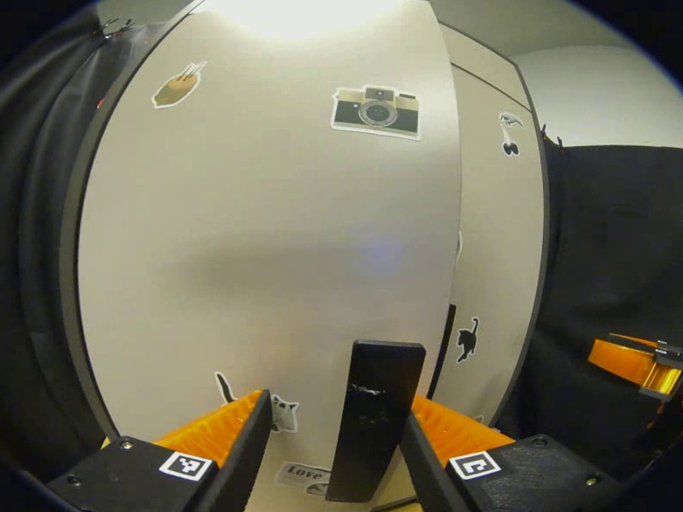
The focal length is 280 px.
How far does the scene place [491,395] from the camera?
295 millimetres

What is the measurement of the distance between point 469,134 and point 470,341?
0.825 feet

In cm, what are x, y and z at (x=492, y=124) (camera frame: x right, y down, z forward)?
(18.3, -18.4, 26.8)

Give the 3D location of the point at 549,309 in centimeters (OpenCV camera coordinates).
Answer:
(73.1, 19.5, 76.0)

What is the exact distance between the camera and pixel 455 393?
0.26m

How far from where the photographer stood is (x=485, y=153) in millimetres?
260

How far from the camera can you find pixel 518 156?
0.929 feet

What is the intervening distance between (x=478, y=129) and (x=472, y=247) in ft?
0.52

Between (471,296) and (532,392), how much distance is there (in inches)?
38.56

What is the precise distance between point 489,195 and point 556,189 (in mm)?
918

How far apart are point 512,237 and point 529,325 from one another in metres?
0.14

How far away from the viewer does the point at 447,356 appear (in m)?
0.25

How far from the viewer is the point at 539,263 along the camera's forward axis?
0.990 ft

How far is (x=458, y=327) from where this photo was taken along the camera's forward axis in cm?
25.0

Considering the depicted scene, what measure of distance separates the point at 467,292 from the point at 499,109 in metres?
0.28

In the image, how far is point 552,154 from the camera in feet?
2.80

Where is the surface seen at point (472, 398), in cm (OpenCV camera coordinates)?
(16.6, 19.8, 27.7)

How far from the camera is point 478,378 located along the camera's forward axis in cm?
27.4
